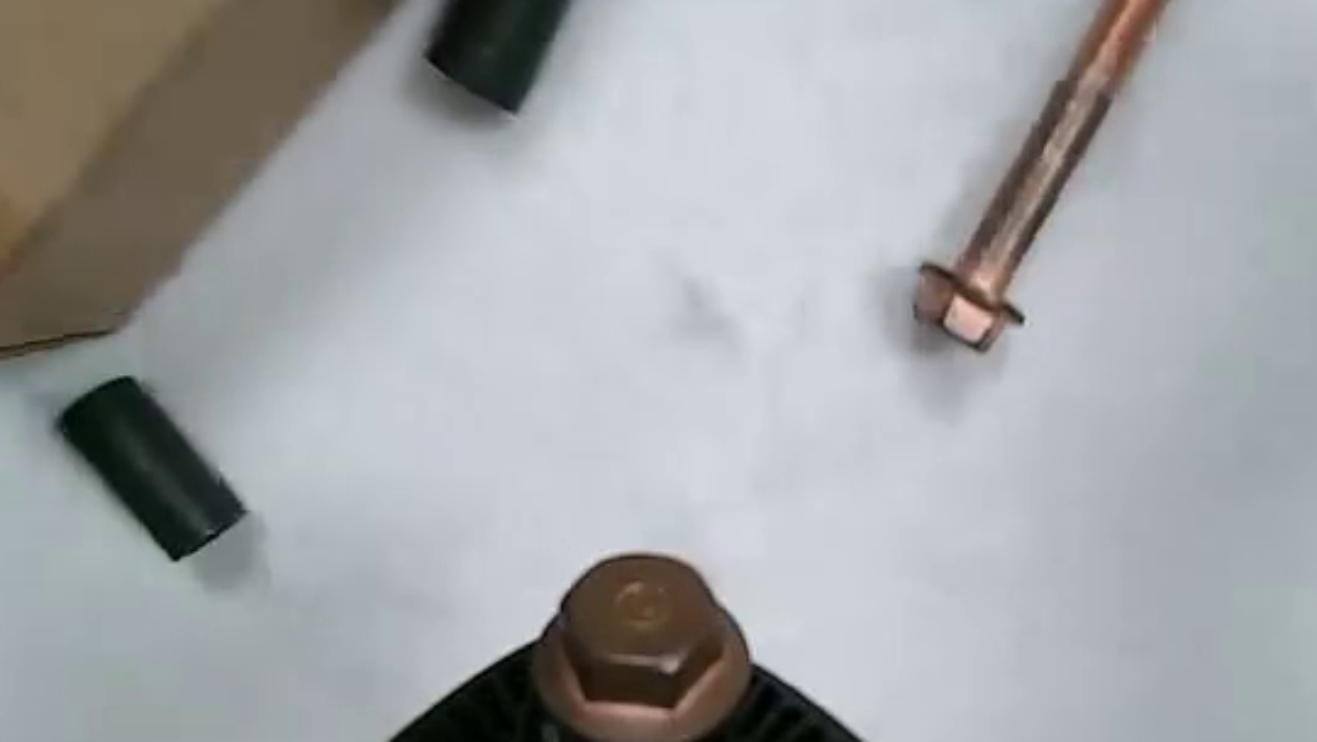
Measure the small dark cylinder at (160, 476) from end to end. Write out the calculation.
True span ~ 3.3 cm
Edge pixels: (88, 394), (213, 537)
Apparent span = sqrt((213 - 88)**2 + (537 - 394)**2) = 190 px
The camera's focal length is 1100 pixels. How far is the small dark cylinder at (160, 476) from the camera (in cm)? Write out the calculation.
Distance from the camera = focal length * true span / apparent span = 1100 * 3.3 / 190 = 19.1 cm
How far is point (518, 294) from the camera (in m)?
0.202
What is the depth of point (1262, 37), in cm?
18.0
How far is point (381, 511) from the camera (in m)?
0.218
